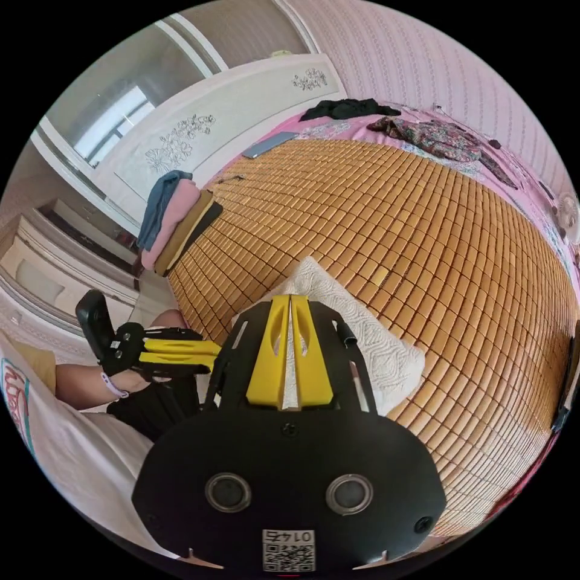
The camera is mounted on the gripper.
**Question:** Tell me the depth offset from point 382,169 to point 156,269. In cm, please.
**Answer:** 14.1 centimetres.

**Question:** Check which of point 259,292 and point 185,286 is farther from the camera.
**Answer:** Point 185,286.

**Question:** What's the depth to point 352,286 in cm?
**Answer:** 28.5 centimetres.

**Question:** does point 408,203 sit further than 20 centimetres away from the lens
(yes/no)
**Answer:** Yes.

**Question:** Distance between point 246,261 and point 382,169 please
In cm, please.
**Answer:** 47.5 centimetres.

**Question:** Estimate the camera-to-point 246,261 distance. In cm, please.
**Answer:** 40.0 centimetres.

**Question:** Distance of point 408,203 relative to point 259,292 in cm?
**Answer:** 40.1 centimetres.

